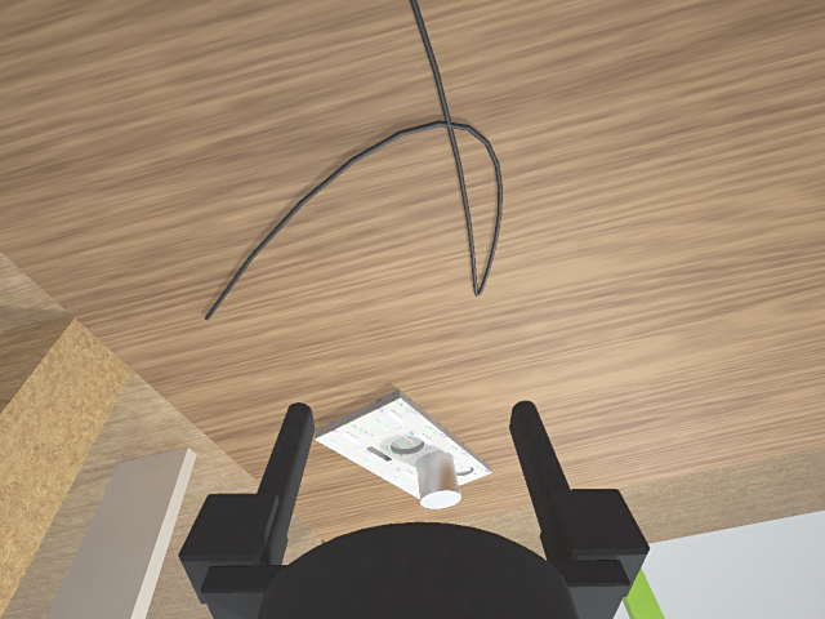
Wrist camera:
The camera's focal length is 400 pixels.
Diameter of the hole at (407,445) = 4 cm
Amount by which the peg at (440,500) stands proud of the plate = 4 cm
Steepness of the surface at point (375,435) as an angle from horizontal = 0°
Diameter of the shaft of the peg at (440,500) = 4 cm
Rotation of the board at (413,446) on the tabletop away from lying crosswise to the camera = 57°
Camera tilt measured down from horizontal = 48°
